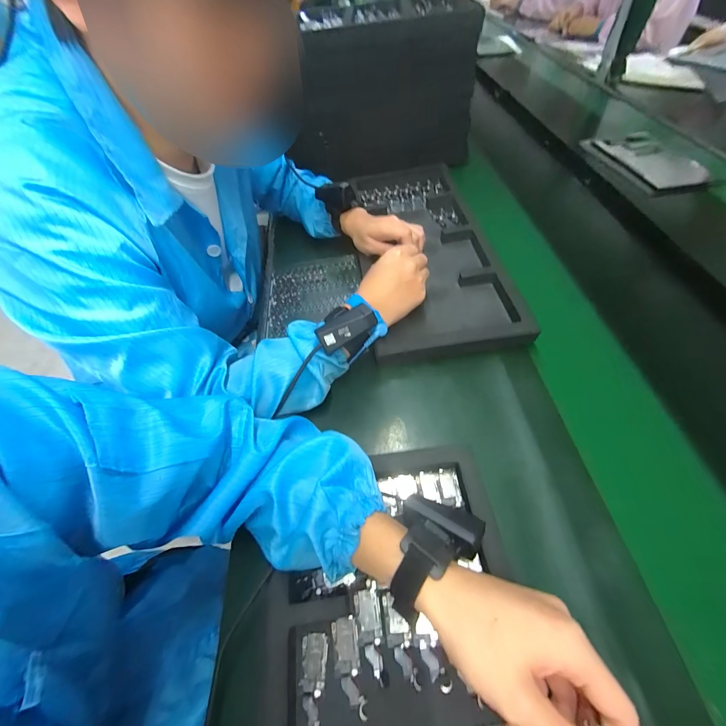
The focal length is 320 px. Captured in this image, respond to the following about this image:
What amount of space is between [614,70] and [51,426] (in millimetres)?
1665

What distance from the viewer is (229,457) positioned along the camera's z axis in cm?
29.4

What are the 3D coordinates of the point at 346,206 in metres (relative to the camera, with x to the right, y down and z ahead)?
(-0.028, -0.269, 0.546)

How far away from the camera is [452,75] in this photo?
0.636m

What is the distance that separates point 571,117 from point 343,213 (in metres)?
1.040

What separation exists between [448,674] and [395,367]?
31.5cm

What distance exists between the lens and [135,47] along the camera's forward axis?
0.275 m

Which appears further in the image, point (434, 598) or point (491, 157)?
point (491, 157)

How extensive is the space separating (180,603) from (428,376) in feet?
1.389

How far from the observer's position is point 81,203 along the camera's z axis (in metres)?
0.272

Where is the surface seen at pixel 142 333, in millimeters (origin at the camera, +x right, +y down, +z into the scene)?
(-217, -29, 311)

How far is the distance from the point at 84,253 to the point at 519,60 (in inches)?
73.69

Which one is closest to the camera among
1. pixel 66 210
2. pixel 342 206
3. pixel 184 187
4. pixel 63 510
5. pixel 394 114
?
pixel 63 510

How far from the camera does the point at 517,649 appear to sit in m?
0.192

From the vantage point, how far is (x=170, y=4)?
0.813 feet

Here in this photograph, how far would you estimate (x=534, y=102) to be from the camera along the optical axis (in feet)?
4.490

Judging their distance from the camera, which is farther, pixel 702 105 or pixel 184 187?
pixel 702 105

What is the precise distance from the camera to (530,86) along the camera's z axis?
54.11 inches

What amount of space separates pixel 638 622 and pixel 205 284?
0.584 m

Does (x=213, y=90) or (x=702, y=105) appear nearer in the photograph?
(x=213, y=90)

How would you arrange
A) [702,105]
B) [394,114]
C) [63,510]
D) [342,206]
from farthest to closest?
1. [702,105]
2. [394,114]
3. [342,206]
4. [63,510]

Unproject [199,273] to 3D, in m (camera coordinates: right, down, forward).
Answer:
(-0.220, -0.121, 0.427)

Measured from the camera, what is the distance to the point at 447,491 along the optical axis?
1.099ft
